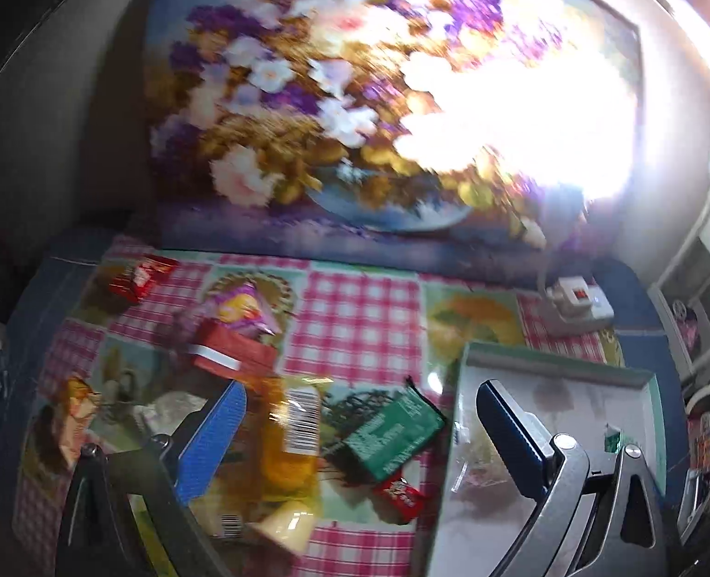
Which is the more faraway one, pixel (157, 469) or pixel (448, 339)?
Answer: It would be pixel (448, 339).
How much more distant from the viewpoint is pixel (526, 218) than pixel (581, 195)?
Answer: 10.7 centimetres more distance.
distance camera pixel (250, 241)
Answer: Roughly 32.3 centimetres.
